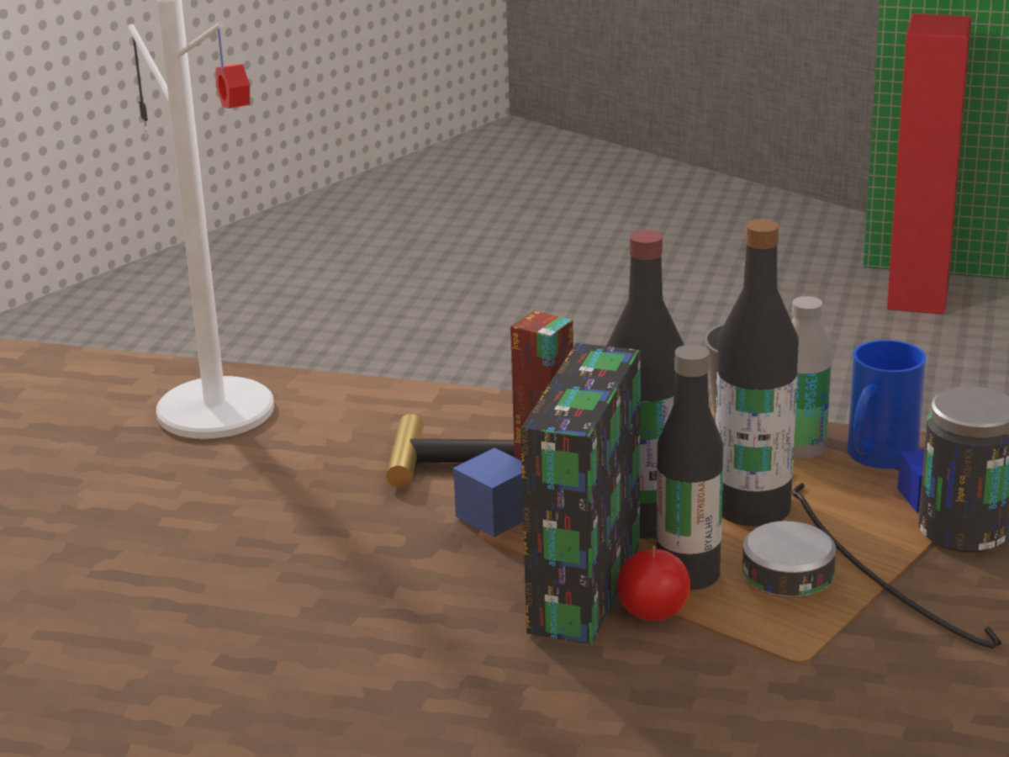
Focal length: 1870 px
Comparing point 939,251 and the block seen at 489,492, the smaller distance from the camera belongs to the block seen at 489,492.
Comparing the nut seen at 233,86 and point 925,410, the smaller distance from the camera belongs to the nut seen at 233,86.
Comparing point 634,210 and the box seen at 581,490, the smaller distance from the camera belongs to the box seen at 581,490.
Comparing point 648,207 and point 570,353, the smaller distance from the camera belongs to point 570,353.
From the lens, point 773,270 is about 1.73m away.
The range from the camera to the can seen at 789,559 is 1.71m.
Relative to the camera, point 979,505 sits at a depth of 1.74m.
